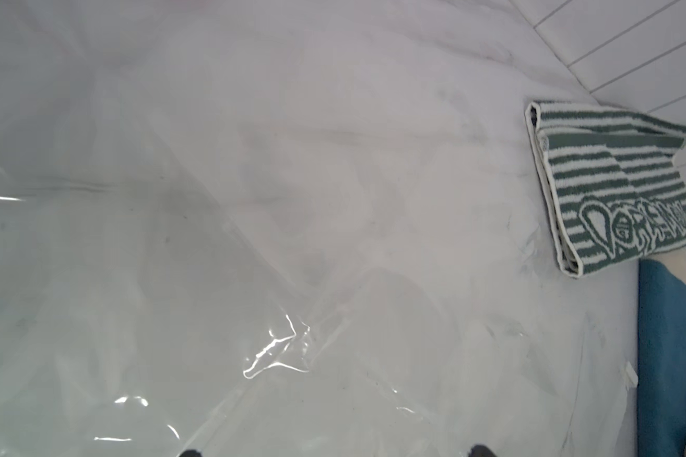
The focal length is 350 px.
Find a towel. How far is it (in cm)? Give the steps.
Position in the image: (622, 214)
Endpoints: (606, 107), (639, 257)
Span in pixels = √((639 − 606)² + (257 − 107)²) = 154 px
True span ≈ 18.6 cm
Depth = focal length × true span / span in pixels = 350 × 18.6 / 154 = 42.3 cm
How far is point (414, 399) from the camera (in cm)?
27.0
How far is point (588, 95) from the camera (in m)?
0.466
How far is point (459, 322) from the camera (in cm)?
30.1
